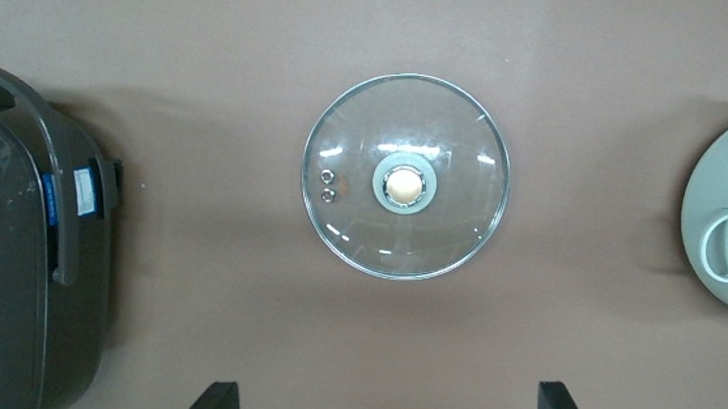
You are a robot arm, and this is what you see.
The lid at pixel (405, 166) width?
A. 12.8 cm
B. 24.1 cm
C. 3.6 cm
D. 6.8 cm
B
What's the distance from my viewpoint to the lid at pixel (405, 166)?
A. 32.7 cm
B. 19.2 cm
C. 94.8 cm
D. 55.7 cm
D
